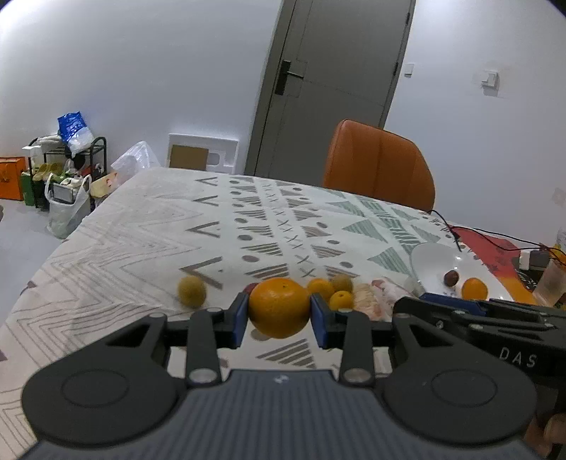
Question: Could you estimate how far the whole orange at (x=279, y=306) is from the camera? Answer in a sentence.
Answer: Its depth is about 13.2 centimetres.

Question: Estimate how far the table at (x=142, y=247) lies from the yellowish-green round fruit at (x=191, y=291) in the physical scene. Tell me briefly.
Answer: About 9.7 centimetres.

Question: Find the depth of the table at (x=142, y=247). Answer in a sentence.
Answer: The camera is 26.2 centimetres from the table at (x=142, y=247).

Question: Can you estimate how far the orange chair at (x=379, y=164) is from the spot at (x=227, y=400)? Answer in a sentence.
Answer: It comes to 91.2 centimetres.

